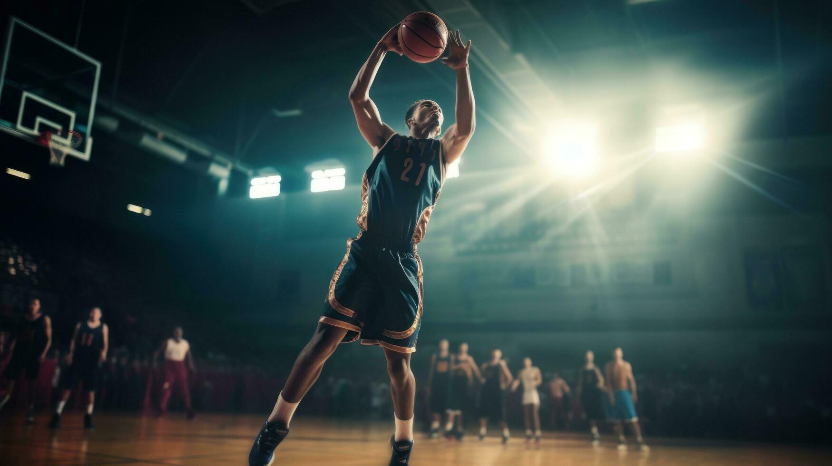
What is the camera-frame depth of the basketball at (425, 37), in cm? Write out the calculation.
Opposite edges: (422, 11), (422, 63)
Real span across the view ≈ 27.2 cm
Span in pixels = 63 - 11 = 52 px
Focal length ≈ 570 px
Distance from the camera = focal length × real span / span in pixels = 570 × 27.2 / 52 = 298.2 cm
